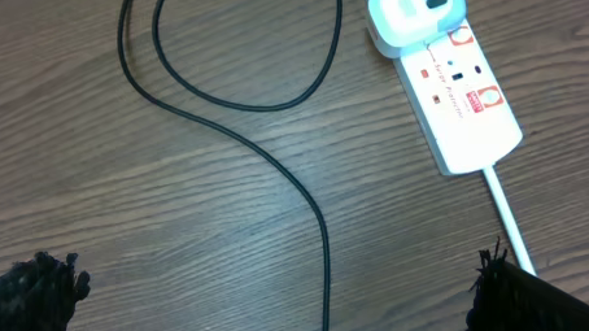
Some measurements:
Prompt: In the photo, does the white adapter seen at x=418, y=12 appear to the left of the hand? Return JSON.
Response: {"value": false}

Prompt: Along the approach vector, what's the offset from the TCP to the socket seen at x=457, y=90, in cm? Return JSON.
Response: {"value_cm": 23.6}

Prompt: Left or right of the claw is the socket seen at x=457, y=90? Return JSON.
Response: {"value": "right"}

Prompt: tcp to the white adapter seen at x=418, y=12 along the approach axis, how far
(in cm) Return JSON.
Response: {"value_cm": 24.2}

